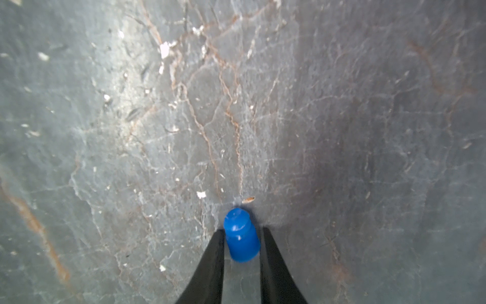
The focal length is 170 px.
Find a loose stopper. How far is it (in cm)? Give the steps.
Pixel: (241, 241)
Edges: (233, 208), (248, 260)
Span in pixels = √((248 − 233)² + (260 − 208)²) = 54 px
Physical span ≈ 2.7 cm
Depth = focal length × physical span ÷ span in pixels = 170 × 2.7 ÷ 54 = 8.5 cm
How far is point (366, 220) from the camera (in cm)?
10.2
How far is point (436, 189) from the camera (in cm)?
9.8
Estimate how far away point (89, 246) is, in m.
0.095
